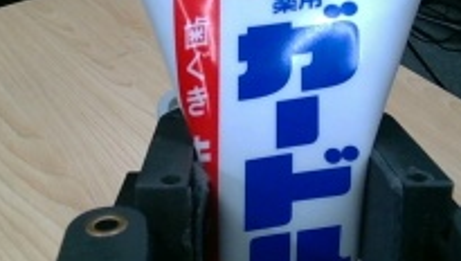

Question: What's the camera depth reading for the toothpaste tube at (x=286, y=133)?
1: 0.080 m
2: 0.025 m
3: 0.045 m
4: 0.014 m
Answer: 1: 0.080 m

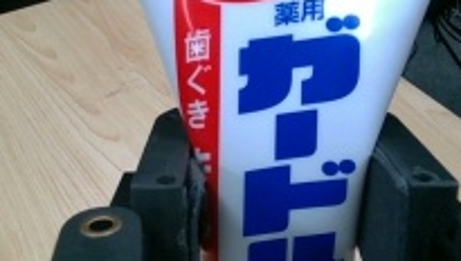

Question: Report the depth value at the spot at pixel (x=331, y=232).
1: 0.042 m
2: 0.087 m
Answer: 2: 0.087 m

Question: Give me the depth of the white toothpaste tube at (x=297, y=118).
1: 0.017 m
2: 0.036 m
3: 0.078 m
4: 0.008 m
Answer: 3: 0.078 m

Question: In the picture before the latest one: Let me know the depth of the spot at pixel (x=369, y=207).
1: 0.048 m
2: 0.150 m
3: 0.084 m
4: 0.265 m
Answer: 3: 0.084 m

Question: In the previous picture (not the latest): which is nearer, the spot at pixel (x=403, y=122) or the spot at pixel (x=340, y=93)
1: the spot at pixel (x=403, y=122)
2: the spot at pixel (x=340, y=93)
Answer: 2: the spot at pixel (x=340, y=93)

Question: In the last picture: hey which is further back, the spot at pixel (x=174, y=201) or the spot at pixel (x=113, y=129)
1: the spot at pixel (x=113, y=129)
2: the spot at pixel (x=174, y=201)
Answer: 1: the spot at pixel (x=113, y=129)

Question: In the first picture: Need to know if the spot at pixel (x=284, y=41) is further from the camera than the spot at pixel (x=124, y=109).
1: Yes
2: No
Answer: 2: No

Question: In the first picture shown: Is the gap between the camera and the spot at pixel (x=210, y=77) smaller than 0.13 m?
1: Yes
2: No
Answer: 1: Yes

